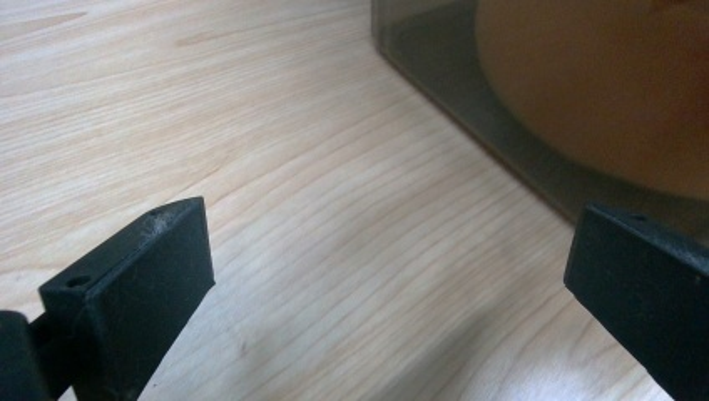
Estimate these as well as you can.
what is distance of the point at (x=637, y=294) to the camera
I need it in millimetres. around 70 millimetres
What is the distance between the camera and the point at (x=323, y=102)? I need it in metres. around 0.178 metres
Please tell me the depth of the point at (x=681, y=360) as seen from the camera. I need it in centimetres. around 6.3 centimetres
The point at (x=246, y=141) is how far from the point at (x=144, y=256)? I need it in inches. around 4.2 inches
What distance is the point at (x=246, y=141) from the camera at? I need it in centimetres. around 16.2 centimetres
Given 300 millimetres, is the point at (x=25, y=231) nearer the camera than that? yes
